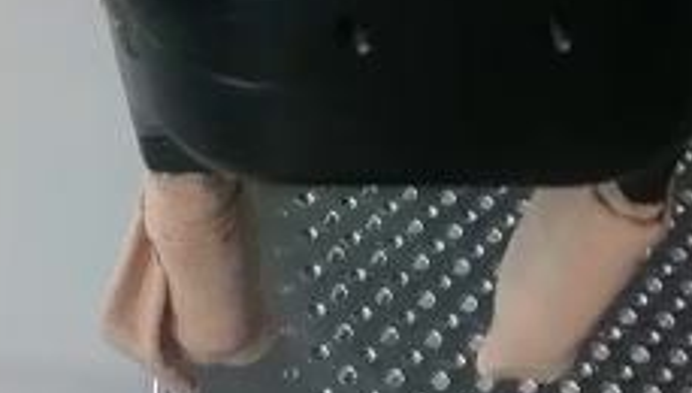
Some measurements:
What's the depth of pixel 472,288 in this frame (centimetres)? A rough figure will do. about 41 centimetres
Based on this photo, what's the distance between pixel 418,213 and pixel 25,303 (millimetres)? about 182 millimetres
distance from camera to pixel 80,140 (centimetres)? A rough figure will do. about 40 centimetres
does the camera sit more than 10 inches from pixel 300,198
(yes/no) yes
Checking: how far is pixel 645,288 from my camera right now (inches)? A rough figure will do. about 18 inches
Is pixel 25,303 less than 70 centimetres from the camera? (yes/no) yes
